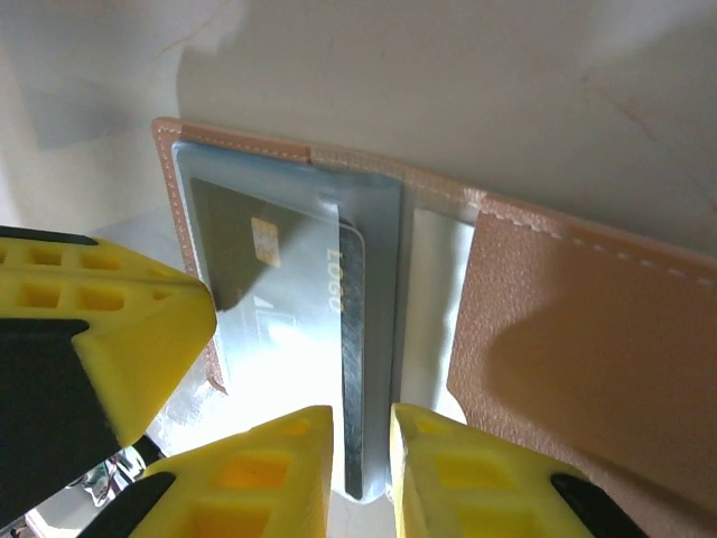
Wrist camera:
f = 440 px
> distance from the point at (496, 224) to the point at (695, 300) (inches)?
1.2
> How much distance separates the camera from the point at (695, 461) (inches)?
2.8
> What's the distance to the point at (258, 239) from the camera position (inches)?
4.2
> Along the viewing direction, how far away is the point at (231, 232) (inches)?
4.4
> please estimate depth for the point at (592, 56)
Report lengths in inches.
2.4
